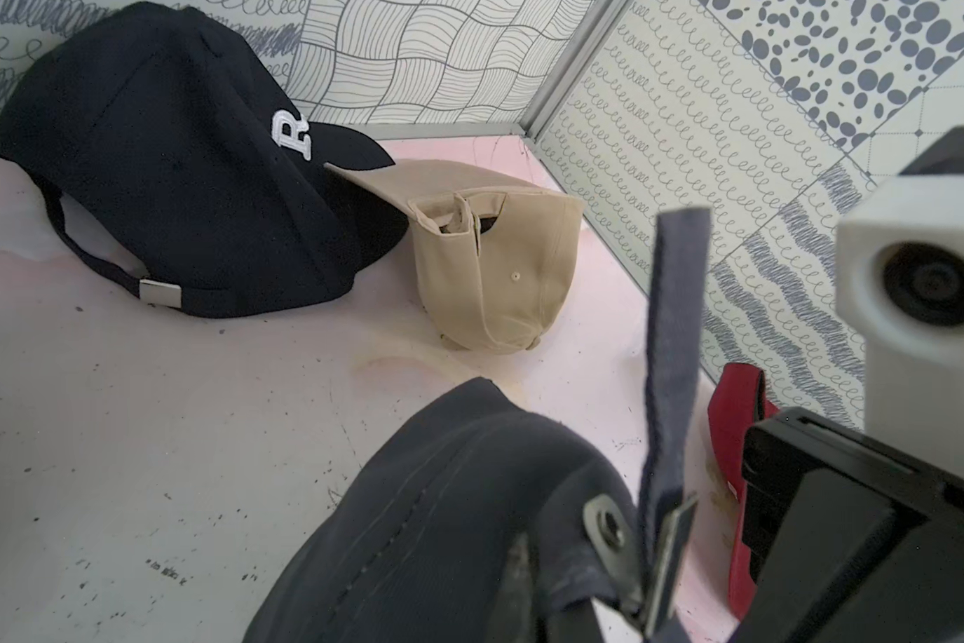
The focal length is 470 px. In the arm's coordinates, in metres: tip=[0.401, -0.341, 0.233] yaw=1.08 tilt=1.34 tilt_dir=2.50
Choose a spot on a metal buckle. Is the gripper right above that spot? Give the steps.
Metal buckle: at (670, 566)
Spot straight below the gripper: (541, 559)
Offset right in the image: about 0.008 m
Offset up in the image: about -0.007 m
Image right, in the arm's axes = (cos(yaw), sin(yaw)) = (cos(1.08), sin(1.08)) = (0.471, 0.882)
Image up, in the arm's axes = (-sin(yaw), cos(yaw)) = (-0.882, 0.471)
Move = offset right * image right + offset up * image up = 0.008 * (0.471, 0.882) + (-0.007) * (-0.882, 0.471) = (0.010, 0.004) m
Goal = tip + move = (0.401, -0.341) + (0.010, 0.004) = (0.411, -0.337) m
Distance to move = sqrt(0.010^2 + 0.004^2) = 0.011 m
Lined up (within 0.02 m)? 0.011 < 0.02, so yes
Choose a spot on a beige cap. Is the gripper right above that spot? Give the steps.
Beige cap: at (496, 269)
Spot straight below the gripper: (541, 559)
Offset right in the image: about 0.060 m (as if seen from straight overhead; perspective puts the point's pixel left of the landing spot)
Offset up in the image: about 0.301 m
Image right, in the arm's axes = (cos(yaw), sin(yaw)) = (cos(1.08), sin(1.08)) = (0.471, 0.882)
Image up, in the arm's axes = (-sin(yaw), cos(yaw)) = (-0.882, 0.471)
Move = offset right * image right + offset up * image up = 0.060 * (0.471, 0.882) + 0.301 * (-0.882, 0.471) = (-0.237, 0.195) m
Goal = tip + move = (0.401, -0.341) + (-0.237, 0.195) = (0.164, -0.146) m
Distance to move = sqrt((-0.237)^2 + 0.195^2) = 0.307 m
Lined up (within 0.02 m)? 0.307 >= 0.02, so no
